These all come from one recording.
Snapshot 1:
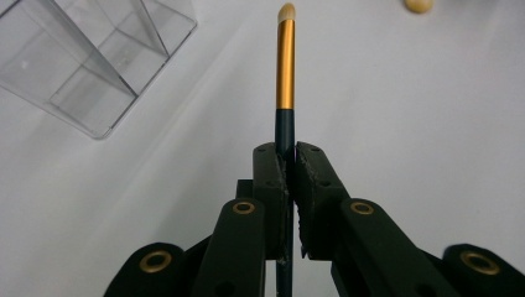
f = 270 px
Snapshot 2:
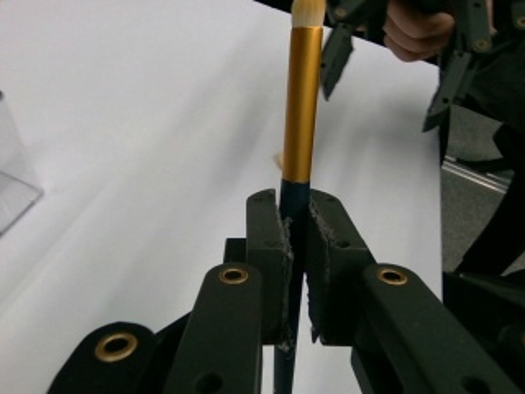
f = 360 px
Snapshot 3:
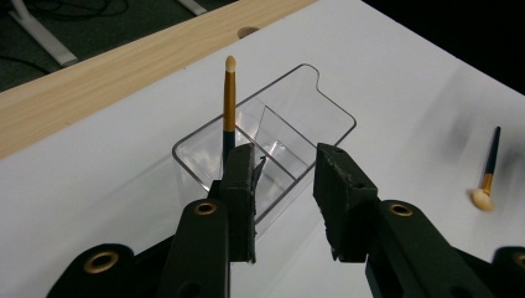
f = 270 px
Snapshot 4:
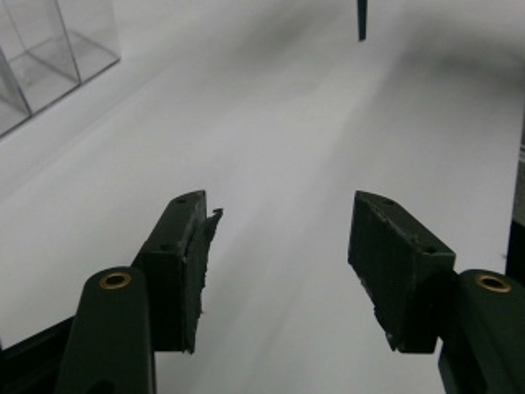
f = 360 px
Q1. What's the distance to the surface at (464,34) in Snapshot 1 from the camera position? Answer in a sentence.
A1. The distance from the camera to the surface at (464,34) in Snapshot 1 is 0.235 metres.

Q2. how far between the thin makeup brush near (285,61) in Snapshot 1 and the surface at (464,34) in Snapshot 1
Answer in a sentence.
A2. The segment joining the thin makeup brush near (285,61) in Snapshot 1 and the surface at (464,34) in Snapshot 1 has a length of 0.235 metres.

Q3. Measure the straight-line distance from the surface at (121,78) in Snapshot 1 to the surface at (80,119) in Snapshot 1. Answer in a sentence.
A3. Between the surface at (121,78) in Snapshot 1 and the surface at (80,119) in Snapshot 1, the distance is 0.051 metres.

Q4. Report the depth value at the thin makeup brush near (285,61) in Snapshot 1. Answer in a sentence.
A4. In camera coordinates, the thin makeup brush near (285,61) in Snapshot 1 has a depth of 0.091 metres.

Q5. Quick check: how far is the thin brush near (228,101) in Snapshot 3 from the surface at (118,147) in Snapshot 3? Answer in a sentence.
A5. The segment joining the thin brush near (228,101) in Snapshot 3 and the surface at (118,147) in Snapshot 3 has a length of 0.152 metres.

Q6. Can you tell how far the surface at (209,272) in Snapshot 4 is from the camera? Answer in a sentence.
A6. The z-distance from the camera to the surface at (209,272) in Snapshot 4 is 0.190 metres.

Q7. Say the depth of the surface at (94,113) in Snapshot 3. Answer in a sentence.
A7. The surface at (94,113) in Snapshot 3 appears at a camera distance of 0.264 metres.

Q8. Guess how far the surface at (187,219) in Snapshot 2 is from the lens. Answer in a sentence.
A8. The surface at (187,219) in Snapshot 2 appears at a camera distance of 0.267 metres.

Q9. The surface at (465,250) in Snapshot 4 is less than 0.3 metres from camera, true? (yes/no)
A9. yes

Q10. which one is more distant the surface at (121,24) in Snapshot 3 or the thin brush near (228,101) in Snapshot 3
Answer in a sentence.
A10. In terms of distance to the camera, between the surface at (121,24) in Snapshot 3 and the thin brush near (228,101) in Snapshot 3 the larger belongs to the surface at (121,24) in Snapshot 3.

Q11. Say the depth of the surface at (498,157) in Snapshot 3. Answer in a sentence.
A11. The distance from the camera to the surface at (498,157) in Snapshot 3 is 0.351 metres.

